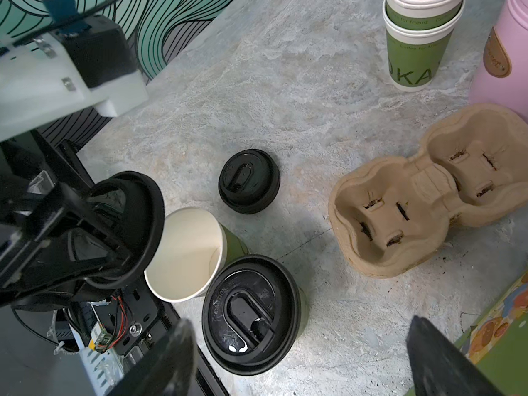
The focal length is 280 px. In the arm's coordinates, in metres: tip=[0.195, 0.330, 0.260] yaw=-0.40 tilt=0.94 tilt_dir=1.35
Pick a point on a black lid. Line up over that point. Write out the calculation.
Black lid: at (251, 175)
Going straight down, the gripper lands at: (350, 324)
Offset right in the picture ≈ -0.117 m
Offset up in the picture ≈ 0.172 m
Picture right, in the arm's axes = (cos(yaw), sin(yaw)) = (cos(-0.40), sin(-0.40)) = (0.921, -0.389)
Picture up, in the arm's axes = (-sin(yaw), cos(yaw)) = (0.389, 0.921)
Move = offset right × picture right + offset up × picture up = -0.117 × (0.921, -0.389) + 0.172 × (0.389, 0.921) = (-0.041, 0.204) m
New position = tip + move = (0.195, 0.330) + (-0.041, 0.204) = (0.154, 0.534) m
Distance to move = √((-0.041)² + 0.204²) = 0.208 m
Lined up to begin with (within 0.02 m)? 0.208 ≥ 0.02, so no
